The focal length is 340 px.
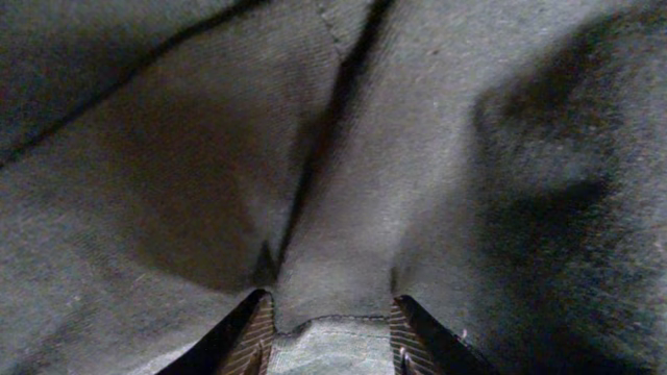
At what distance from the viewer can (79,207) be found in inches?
2.72

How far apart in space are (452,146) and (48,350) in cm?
11.9

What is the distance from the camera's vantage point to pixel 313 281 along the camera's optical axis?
105mm

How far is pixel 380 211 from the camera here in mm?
98

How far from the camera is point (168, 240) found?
0.082 meters

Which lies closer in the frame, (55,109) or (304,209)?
(55,109)

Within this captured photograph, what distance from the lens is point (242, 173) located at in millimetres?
79

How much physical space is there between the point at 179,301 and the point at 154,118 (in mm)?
56

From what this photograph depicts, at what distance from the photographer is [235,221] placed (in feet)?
0.283

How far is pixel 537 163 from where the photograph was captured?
3.86 inches

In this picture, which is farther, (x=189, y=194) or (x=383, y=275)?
(x=383, y=275)

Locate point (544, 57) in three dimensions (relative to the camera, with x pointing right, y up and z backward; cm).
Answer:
(5.3, 3.3, -8.5)

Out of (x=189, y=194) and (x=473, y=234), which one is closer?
(x=189, y=194)

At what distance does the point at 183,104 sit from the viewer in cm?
6.4

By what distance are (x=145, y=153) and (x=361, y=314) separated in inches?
3.24

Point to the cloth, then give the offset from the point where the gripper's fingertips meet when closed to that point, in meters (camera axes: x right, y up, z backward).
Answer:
(438,156), offset (0.030, 0.043, 0.000)

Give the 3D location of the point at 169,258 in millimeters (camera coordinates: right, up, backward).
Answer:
(-42, -18, -86)
